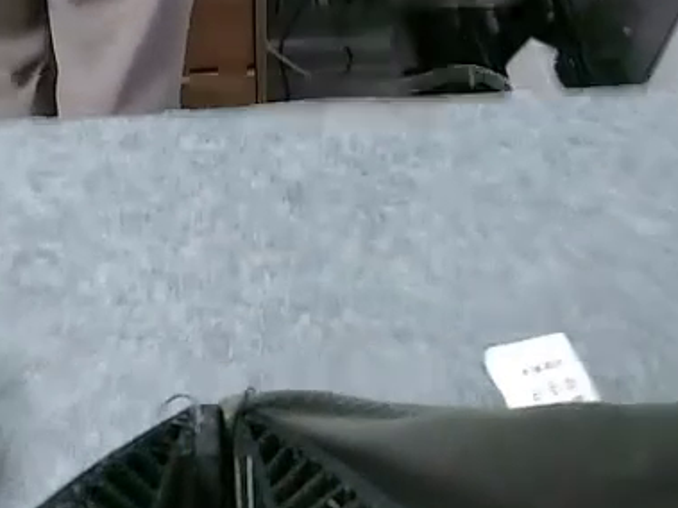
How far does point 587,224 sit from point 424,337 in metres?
0.111

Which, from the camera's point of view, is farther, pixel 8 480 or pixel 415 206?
pixel 415 206

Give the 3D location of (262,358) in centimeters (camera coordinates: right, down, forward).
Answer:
(-3.7, 5.1, 39.4)

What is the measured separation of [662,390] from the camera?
1.242 ft

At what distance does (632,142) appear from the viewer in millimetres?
478

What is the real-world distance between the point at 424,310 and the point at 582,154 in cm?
13.8

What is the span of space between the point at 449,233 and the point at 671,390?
0.130m

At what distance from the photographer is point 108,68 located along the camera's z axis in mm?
850

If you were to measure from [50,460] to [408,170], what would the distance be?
0.813ft

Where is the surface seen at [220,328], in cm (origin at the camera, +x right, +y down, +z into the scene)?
(-5.9, 3.7, 40.5)

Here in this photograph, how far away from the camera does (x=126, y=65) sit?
2.782ft

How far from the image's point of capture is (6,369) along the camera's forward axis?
39.1 centimetres

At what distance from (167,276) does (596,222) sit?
226 mm

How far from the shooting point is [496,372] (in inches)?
15.22

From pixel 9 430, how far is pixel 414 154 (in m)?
0.266

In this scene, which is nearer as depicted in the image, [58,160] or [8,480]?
[8,480]

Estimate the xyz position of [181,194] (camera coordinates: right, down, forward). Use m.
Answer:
(-0.090, -0.035, 0.463)

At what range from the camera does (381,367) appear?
39.0cm

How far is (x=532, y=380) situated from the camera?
384 millimetres

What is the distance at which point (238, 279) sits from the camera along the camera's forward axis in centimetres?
42.4
